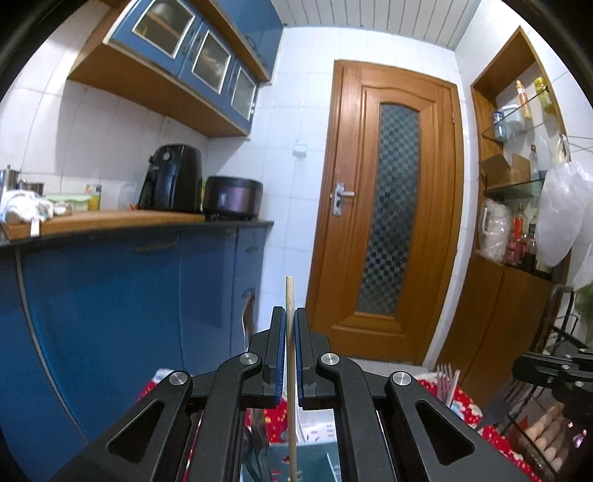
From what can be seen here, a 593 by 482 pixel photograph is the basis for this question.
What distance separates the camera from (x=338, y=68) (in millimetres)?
1091

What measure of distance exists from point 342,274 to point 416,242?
1.546 feet

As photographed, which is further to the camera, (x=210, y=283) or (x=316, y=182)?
(x=316, y=182)

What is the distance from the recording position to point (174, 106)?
0.811 m

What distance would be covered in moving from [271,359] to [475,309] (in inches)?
47.57

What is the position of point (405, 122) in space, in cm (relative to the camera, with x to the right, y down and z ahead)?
(67.6, -77.8, 107.5)

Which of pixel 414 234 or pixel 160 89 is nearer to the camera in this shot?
pixel 160 89

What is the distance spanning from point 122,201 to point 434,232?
161.1 centimetres

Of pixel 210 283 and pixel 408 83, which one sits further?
pixel 408 83

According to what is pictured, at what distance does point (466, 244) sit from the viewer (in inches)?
41.67

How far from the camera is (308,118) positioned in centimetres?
120.6

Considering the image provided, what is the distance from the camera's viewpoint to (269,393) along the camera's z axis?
0.226 ft

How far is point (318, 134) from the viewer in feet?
3.979

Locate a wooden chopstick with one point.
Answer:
[289,293]

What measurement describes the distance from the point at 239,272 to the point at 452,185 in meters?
1.295

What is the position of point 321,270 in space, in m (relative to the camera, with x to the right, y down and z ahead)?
(0.166, 0.093, 1.296)

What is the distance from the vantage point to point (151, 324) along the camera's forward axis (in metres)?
0.514

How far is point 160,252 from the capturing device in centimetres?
52.9
